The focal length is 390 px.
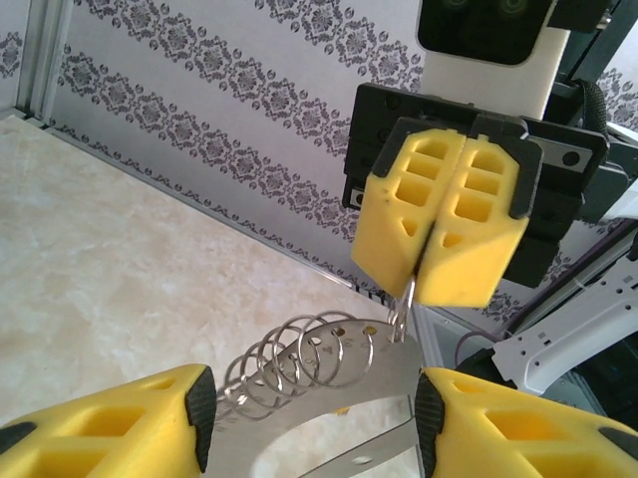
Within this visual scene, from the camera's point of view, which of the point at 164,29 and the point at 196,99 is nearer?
the point at 164,29

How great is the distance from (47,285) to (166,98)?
1.218 feet

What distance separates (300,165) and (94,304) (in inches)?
15.79

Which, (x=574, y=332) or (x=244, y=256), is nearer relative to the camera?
(x=574, y=332)

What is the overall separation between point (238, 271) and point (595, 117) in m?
0.481

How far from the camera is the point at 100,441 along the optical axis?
0.060 meters

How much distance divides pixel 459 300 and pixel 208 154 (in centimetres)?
64.3

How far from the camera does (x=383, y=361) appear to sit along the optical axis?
123 millimetres

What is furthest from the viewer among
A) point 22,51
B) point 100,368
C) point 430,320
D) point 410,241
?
point 430,320

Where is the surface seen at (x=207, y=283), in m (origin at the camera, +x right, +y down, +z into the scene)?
(-0.145, 0.057, 0.543)

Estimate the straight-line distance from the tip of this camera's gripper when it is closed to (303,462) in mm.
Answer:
383

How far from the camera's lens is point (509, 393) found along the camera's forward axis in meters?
0.075

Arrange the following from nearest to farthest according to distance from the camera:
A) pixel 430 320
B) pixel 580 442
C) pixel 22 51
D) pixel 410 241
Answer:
1. pixel 580 442
2. pixel 410 241
3. pixel 22 51
4. pixel 430 320

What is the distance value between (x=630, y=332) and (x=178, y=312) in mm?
507

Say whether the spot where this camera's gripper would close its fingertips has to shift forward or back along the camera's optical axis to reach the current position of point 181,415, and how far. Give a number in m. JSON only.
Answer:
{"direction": "back", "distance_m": 0.020}

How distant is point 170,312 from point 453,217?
426 millimetres

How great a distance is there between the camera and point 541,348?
0.459 meters

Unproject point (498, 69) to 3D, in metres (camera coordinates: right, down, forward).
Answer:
(0.072, -0.067, 0.150)

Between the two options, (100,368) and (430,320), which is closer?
(100,368)

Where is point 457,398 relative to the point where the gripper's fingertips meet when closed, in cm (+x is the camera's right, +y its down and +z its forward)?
(2.6, -0.5, -2.0)

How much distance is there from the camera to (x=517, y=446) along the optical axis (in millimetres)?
59

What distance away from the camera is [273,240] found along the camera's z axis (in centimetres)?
78.2

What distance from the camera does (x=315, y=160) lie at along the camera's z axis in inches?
27.10

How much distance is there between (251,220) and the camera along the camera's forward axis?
2.497 feet

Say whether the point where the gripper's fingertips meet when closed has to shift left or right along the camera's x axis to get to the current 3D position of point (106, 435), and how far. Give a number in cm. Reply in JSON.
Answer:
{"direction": "left", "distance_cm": 4.0}

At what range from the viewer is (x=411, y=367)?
0.122 meters

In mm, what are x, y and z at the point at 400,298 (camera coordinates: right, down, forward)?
(26, 17, 116)
